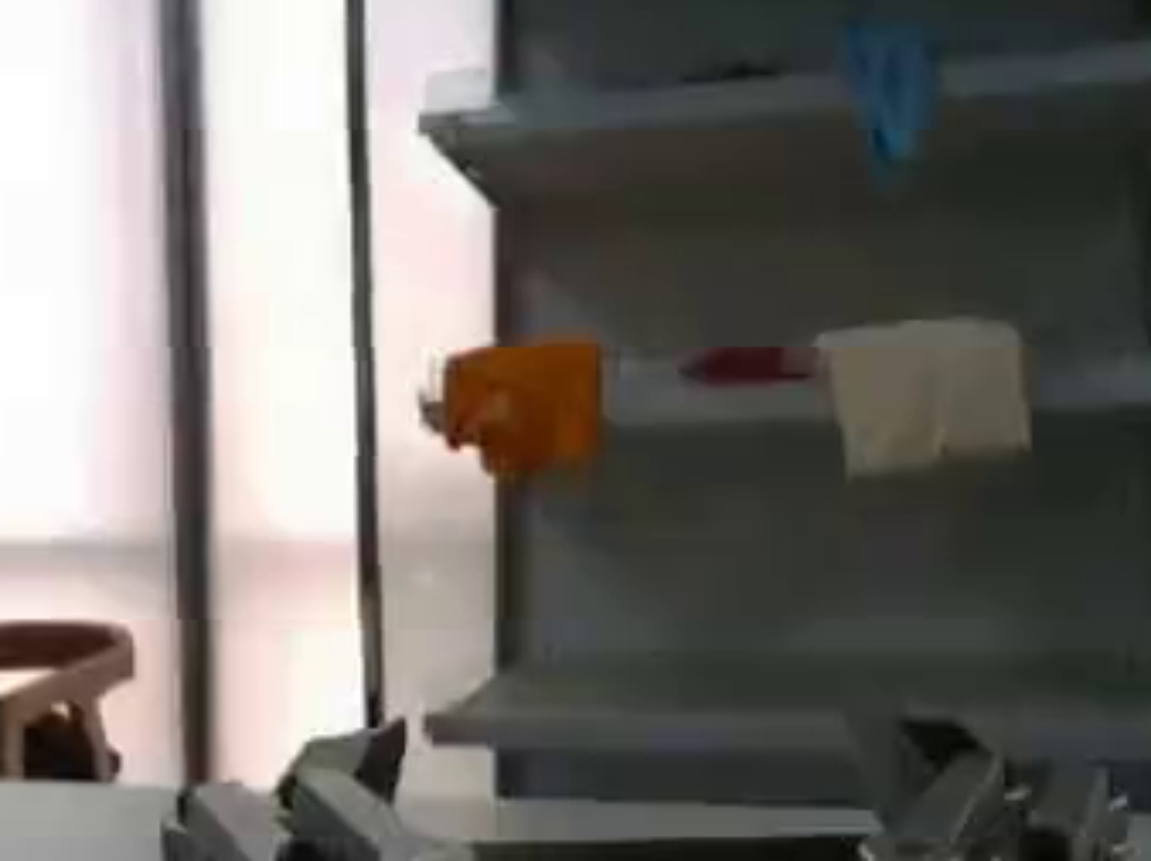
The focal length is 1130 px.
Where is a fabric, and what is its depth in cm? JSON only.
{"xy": [924, 376], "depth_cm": 118.3}
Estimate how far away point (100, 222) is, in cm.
211.2
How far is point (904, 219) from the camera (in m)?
1.566
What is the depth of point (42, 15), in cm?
212.3
